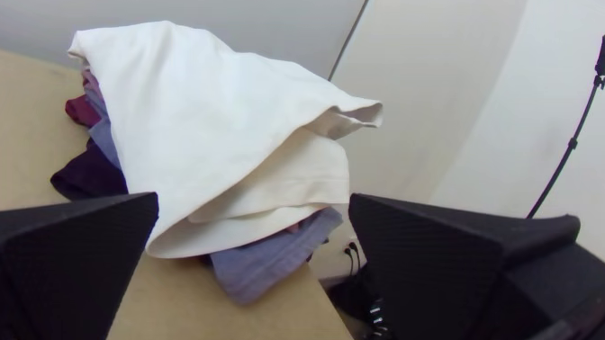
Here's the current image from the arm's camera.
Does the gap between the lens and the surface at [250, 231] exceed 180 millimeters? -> Yes.
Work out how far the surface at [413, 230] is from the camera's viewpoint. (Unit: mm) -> About 74 millimeters.
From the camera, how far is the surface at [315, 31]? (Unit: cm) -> About 66.6 centimeters.
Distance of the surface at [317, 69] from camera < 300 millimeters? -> No.
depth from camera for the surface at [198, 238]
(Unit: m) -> About 0.205 meters.
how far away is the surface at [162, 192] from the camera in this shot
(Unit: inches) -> About 7.4 inches.
